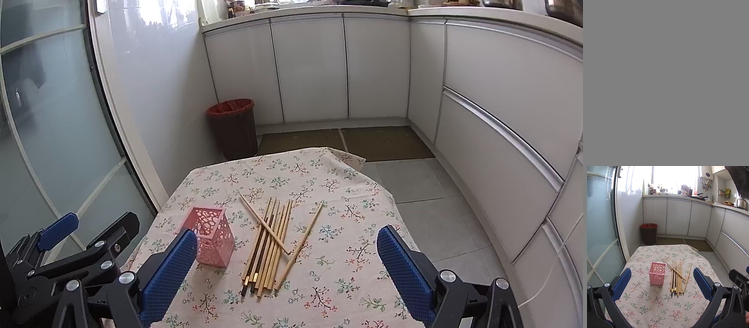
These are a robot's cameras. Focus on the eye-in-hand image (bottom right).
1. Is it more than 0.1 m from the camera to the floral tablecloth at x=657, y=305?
yep
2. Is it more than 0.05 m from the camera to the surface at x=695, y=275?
yep
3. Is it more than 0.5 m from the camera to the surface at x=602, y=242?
nope
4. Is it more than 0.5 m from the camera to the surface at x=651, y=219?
yep
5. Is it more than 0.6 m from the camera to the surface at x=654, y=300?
nope
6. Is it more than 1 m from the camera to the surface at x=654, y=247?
nope
